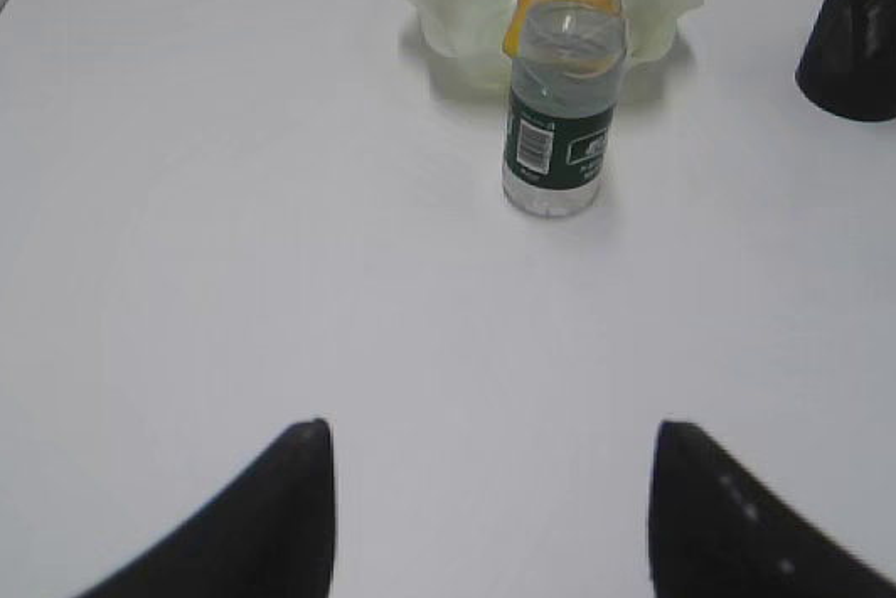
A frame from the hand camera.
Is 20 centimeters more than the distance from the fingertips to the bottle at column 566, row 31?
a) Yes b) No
b) No
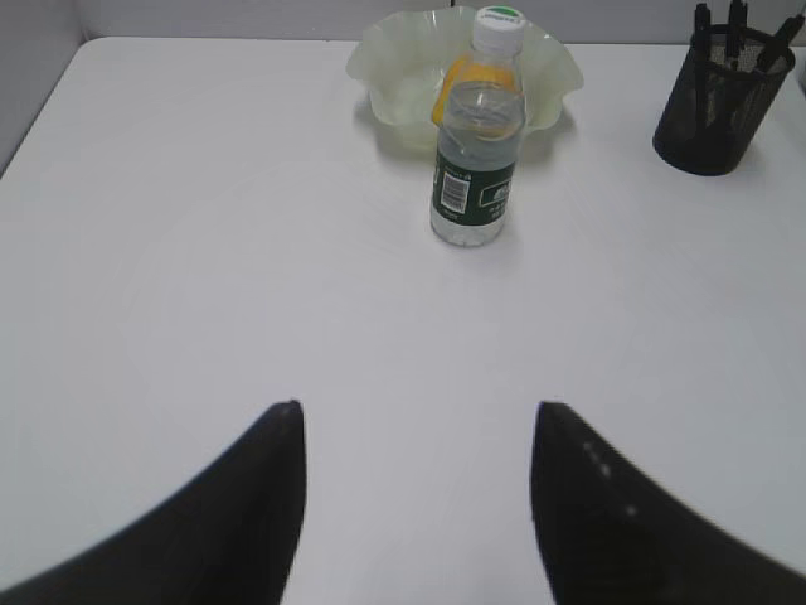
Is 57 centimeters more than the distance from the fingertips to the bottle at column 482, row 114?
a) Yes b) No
a) Yes
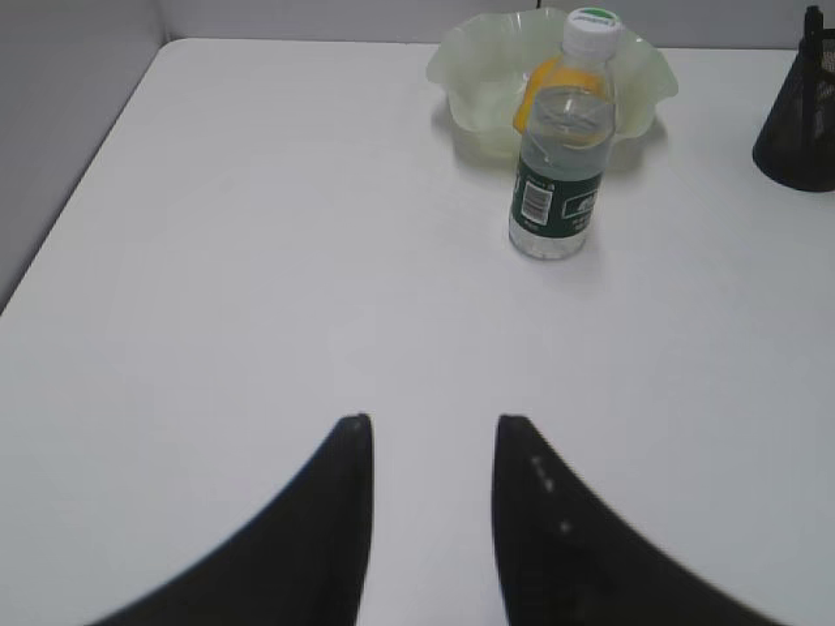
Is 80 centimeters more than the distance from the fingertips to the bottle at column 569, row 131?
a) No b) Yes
b) Yes
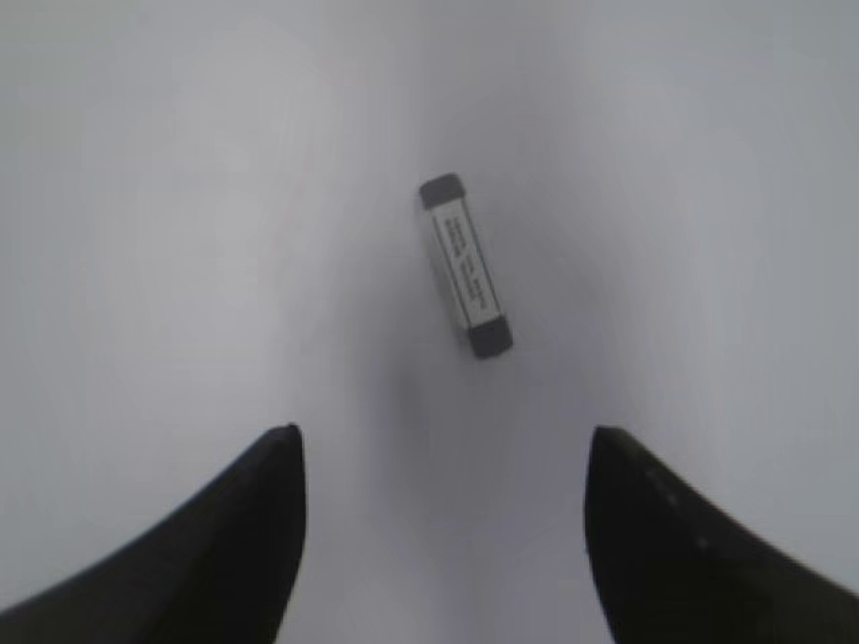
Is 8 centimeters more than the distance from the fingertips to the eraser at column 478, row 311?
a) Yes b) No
b) No
